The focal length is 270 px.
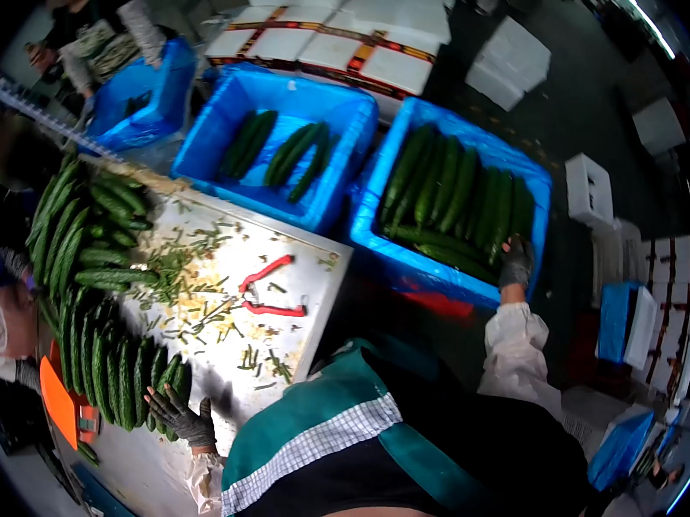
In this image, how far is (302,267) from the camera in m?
0.468

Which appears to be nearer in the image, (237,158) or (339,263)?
(339,263)

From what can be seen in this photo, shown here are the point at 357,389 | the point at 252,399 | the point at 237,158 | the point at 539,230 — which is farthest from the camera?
the point at 237,158

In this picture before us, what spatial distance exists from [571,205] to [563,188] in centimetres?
13.7

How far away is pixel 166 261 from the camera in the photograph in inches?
18.77

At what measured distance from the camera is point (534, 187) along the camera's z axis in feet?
1.811

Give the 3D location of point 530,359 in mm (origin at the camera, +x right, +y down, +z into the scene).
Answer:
(294, 160, 321)

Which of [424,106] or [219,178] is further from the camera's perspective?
[219,178]

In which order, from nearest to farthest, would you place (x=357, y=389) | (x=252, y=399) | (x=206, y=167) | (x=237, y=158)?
1. (x=357, y=389)
2. (x=252, y=399)
3. (x=206, y=167)
4. (x=237, y=158)

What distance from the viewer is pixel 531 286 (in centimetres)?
50.2

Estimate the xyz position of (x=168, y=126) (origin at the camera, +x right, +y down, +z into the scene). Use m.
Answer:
(-0.604, -0.449, 0.672)

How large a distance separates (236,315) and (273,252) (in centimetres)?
14.3

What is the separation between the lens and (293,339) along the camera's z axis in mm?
463

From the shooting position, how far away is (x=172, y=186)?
0.457 meters

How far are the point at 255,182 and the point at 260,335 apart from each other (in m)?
0.461

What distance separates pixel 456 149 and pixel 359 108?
0.256 metres

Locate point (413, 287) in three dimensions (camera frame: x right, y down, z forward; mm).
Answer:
(156, 66, 589)

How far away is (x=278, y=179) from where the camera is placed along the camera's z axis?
721 millimetres

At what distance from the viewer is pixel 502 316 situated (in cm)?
39.0

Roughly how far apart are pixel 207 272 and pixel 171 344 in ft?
0.638

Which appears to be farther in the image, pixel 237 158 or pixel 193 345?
pixel 237 158

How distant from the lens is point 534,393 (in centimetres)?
23.8

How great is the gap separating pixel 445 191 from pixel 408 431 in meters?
0.509
